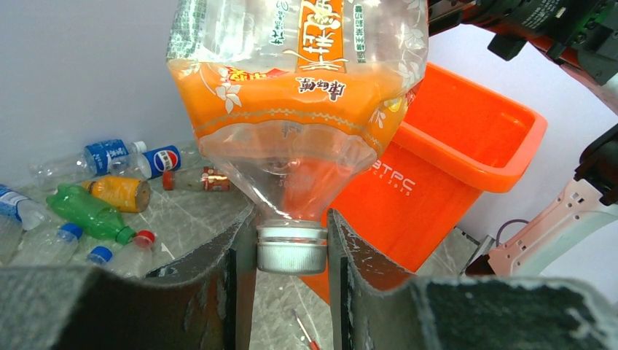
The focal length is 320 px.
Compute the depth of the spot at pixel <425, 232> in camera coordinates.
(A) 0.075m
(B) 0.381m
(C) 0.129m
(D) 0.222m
B
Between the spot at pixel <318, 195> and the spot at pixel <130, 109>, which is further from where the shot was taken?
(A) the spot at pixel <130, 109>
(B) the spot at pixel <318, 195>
A
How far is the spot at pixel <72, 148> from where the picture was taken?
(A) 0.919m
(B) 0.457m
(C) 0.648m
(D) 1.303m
C
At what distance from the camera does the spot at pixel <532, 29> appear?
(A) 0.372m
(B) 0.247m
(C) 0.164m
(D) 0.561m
B
